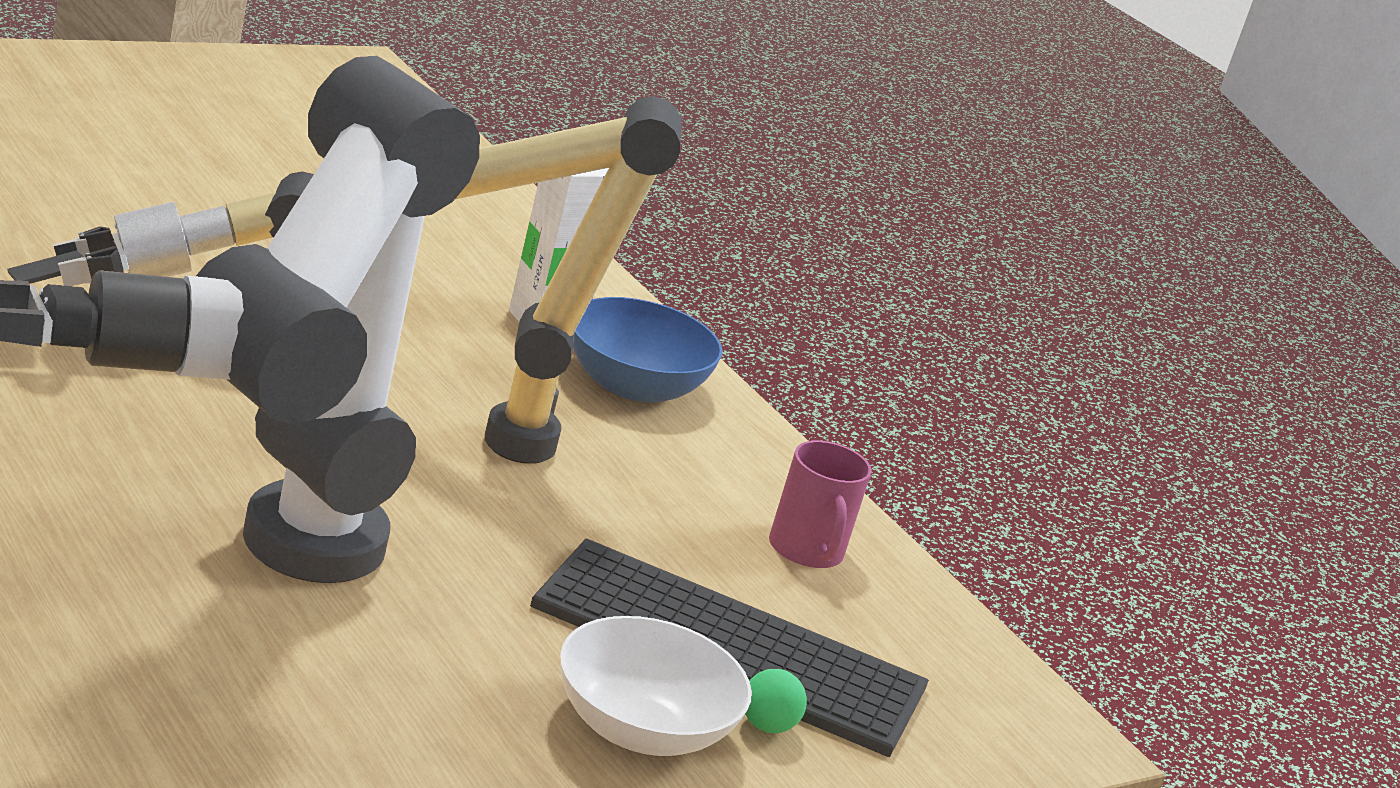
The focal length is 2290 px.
Guess how far the bowl at (645, 347) is from the lens. -> about 2.61 m
How far into the scene is the tile at (41, 268), counting from the camera? -> about 2.28 m
How far does the camera sit from the mug at (819, 504)? -> about 2.27 m
Tell me how far it is between the bowl at (645, 347) and the mug at (819, 504). -> about 0.41 m
What's the distance to the spot at pixel (501, 174) from the camera position? -> about 2.25 m
